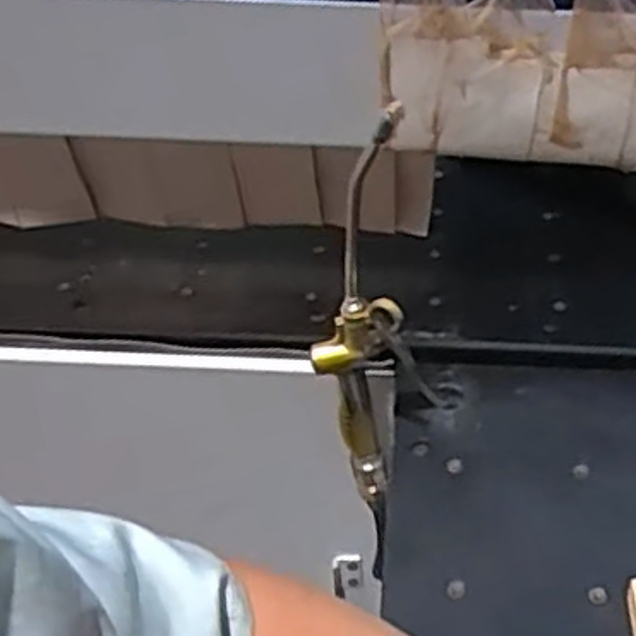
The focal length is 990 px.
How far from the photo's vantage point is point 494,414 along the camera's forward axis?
595 mm

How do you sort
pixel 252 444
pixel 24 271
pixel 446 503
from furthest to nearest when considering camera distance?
pixel 252 444
pixel 24 271
pixel 446 503

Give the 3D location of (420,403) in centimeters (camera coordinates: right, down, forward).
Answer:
(6.3, 5.1, 60.0)

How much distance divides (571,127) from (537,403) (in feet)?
0.60

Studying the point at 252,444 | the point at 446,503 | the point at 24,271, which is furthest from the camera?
the point at 252,444

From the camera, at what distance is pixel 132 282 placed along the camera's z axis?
2.305ft

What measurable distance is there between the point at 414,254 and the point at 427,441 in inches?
7.52

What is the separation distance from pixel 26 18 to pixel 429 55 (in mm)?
199

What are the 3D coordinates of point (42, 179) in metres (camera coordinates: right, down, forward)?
(-0.160, -0.082, 0.594)

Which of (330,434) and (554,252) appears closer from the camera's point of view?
(554,252)

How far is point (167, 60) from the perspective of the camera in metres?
0.51

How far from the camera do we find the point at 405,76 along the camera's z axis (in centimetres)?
49.3

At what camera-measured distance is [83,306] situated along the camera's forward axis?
2.260 feet

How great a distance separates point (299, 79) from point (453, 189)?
28.8 centimetres

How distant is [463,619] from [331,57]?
28.6 cm

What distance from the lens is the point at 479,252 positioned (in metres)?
0.73

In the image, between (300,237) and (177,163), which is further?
(300,237)

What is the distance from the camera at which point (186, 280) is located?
698mm

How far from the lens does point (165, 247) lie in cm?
71.3

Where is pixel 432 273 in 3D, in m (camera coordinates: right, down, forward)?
(0.086, -0.033, 0.729)

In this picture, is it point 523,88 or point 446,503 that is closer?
point 523,88

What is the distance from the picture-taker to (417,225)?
2.109ft

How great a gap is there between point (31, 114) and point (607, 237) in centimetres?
40.9
